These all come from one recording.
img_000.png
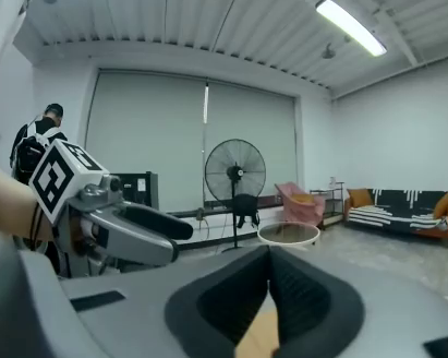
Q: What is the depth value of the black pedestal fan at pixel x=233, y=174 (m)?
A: From where the picture was taken, the black pedestal fan at pixel x=233, y=174 is about 1.92 meters away.
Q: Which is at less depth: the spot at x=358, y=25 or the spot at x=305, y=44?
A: From the camera's viewpoint, the closer of the spot at x=358, y=25 and the spot at x=305, y=44 is the spot at x=358, y=25.
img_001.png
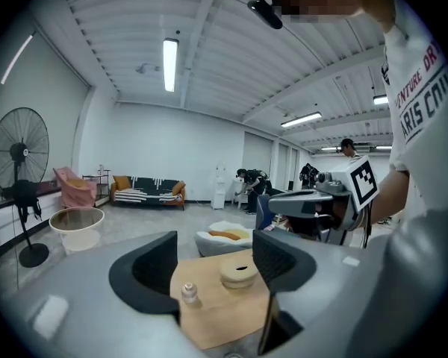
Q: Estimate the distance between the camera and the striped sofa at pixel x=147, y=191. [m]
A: Measured from the camera, the striped sofa at pixel x=147, y=191 is 2.34 meters away.
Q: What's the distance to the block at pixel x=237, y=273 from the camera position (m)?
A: Looking through the camera, the block at pixel x=237, y=273 is about 0.46 meters away.
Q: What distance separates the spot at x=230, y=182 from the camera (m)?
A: The depth at the spot at x=230, y=182 is 3.74 meters.
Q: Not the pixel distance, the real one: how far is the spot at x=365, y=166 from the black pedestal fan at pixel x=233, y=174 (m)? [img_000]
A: Taking depth into account, the spot at x=365, y=166 and the black pedestal fan at pixel x=233, y=174 are 2.61 meters apart.
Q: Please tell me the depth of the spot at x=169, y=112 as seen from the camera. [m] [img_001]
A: From the lens, the spot at x=169, y=112 is about 2.75 meters away.
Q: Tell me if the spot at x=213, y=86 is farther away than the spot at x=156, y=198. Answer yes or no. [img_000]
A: Yes
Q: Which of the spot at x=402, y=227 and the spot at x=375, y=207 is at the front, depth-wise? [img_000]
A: Out of the spot at x=402, y=227 and the spot at x=375, y=207, closest to the camera is the spot at x=402, y=227.
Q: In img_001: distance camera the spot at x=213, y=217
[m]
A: The distance between the lens and the spot at x=213, y=217 is 2.48 meters.
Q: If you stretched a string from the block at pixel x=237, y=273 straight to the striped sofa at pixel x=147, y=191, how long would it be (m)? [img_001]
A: Measured point to point, the block at pixel x=237, y=273 and the striped sofa at pixel x=147, y=191 are 2.66 meters apart.
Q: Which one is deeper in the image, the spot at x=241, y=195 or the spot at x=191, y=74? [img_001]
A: When the spot at x=191, y=74 and the spot at x=241, y=195 are compared by camera distance, the farther is the spot at x=241, y=195.
